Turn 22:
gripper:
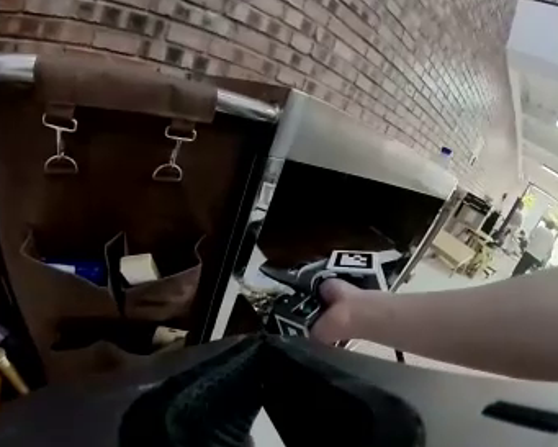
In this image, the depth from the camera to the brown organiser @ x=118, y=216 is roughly 239 mm.
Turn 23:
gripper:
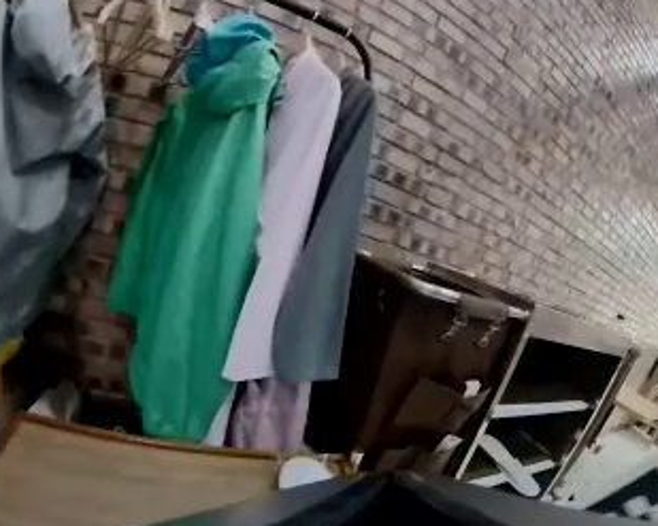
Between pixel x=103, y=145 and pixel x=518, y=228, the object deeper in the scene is pixel x=518, y=228.
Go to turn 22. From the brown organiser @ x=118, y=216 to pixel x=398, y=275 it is 922 mm.
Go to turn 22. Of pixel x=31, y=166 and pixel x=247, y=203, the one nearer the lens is pixel x=31, y=166.
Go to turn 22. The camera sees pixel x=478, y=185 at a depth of 3145 mm.
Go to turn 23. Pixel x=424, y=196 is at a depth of 1063 mm.
